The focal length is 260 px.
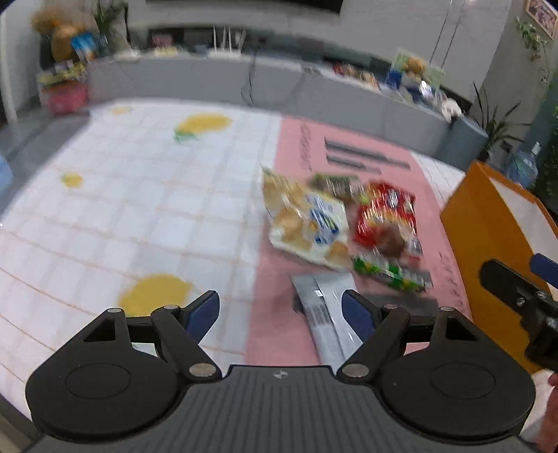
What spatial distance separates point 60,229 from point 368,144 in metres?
0.519

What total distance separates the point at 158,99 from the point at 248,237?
60.18 inches

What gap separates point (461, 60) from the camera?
3.788ft

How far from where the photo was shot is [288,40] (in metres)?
1.283

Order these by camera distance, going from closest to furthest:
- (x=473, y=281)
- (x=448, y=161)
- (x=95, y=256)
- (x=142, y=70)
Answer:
1. (x=95, y=256)
2. (x=473, y=281)
3. (x=142, y=70)
4. (x=448, y=161)

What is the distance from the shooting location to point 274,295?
0.755 feet

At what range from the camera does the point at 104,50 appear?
3.614 ft

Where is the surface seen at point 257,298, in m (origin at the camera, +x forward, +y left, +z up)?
(0.226, 0.021, -0.058)

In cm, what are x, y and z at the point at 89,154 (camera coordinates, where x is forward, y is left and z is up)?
(31.4, 30.0, 12.4)

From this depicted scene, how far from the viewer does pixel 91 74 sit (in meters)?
1.134

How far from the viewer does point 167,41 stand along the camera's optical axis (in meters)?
1.265

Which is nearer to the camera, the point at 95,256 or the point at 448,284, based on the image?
the point at 95,256

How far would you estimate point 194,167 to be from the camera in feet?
1.076

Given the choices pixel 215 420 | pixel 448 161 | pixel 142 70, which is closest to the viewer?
pixel 215 420

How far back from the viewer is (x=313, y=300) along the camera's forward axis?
0.225 m

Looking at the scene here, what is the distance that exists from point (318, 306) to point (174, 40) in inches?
73.32

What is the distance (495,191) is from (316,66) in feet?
4.834

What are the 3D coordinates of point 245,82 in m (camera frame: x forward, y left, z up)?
(1.270, 0.195, 0.843)

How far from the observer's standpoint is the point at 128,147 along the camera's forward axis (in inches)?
13.34

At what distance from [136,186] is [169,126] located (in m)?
0.164

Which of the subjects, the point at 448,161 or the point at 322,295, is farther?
the point at 448,161

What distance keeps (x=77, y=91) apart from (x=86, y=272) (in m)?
1.775
